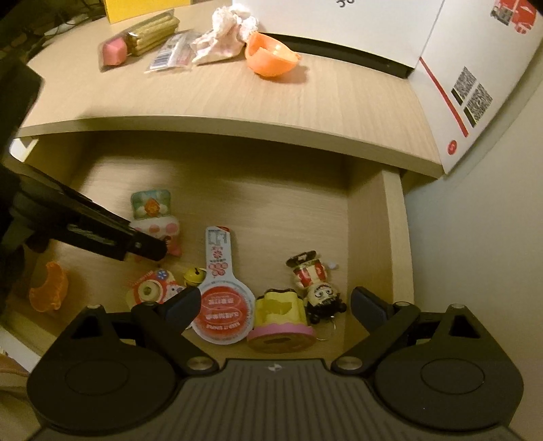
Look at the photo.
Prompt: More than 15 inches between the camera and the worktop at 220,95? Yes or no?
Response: No

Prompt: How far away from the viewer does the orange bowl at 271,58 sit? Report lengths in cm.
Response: Approximately 16.7 centimetres.

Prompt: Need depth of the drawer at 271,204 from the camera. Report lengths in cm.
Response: The camera is 27.5 centimetres from the drawer at 271,204.

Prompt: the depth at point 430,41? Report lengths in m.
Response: Depth: 0.171 metres.

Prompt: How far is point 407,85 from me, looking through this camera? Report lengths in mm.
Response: It's roughly 217 millimetres from the lens.

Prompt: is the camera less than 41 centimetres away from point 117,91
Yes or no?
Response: Yes

